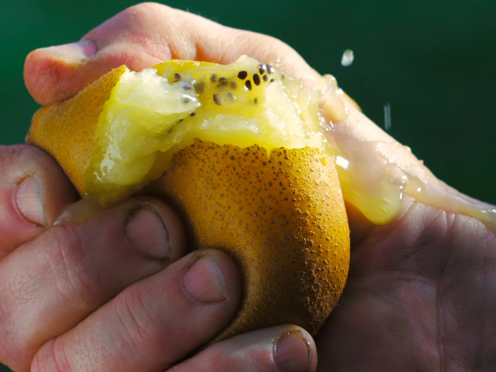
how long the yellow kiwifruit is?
7.0cm
